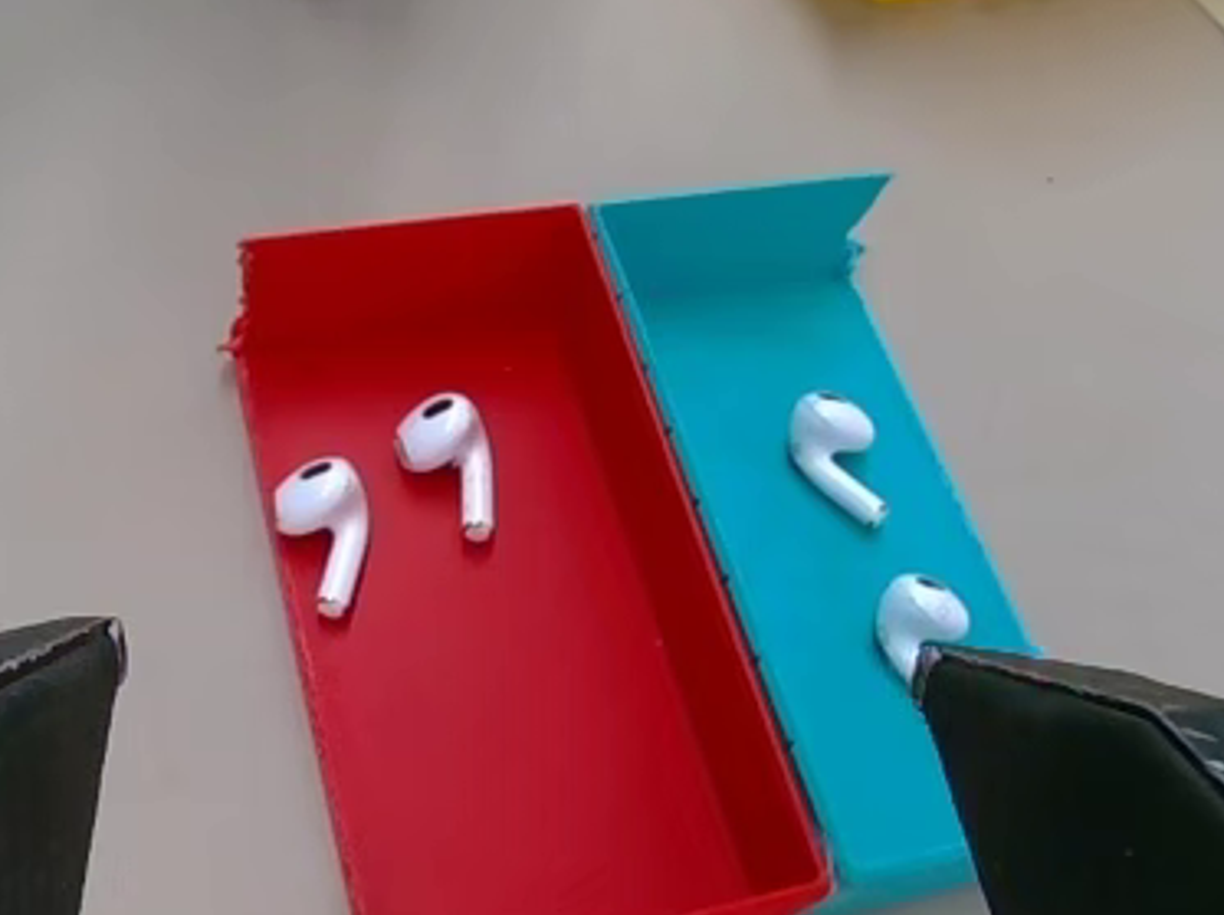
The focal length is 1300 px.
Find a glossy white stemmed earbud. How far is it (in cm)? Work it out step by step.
Position in the image: (316, 496)
Edge pixels: (302, 469), (356, 578)
Apparent span = √((356 − 302)² + (578 − 469)²) = 122 px
Physical span ≈ 2.4 cm
Distance from the camera = focal length × physical span / apparent span = 1300 × 2.4 / 122 = 25.6 cm
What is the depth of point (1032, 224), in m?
0.332
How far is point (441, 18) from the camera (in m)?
0.346
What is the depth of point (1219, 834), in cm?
6.8
